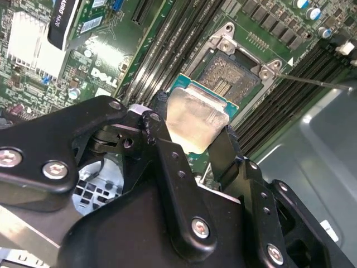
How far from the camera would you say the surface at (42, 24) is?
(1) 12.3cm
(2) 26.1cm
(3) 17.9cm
(3) 17.9cm
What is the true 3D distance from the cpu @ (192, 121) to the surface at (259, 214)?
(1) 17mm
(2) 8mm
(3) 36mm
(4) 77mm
(4) 77mm
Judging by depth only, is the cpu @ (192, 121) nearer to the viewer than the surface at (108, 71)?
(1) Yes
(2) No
(1) Yes
